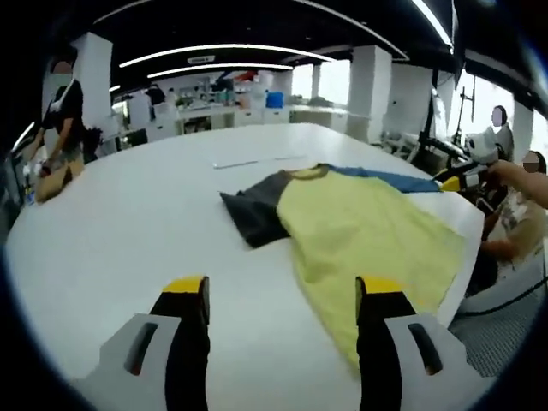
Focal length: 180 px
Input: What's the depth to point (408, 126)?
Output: 350.2 centimetres
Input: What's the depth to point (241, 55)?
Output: 467.9 centimetres
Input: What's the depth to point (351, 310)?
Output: 16.7 centimetres
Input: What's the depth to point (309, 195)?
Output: 36.7 centimetres
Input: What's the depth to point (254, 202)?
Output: 30.2 centimetres
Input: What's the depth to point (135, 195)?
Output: 34.7 centimetres
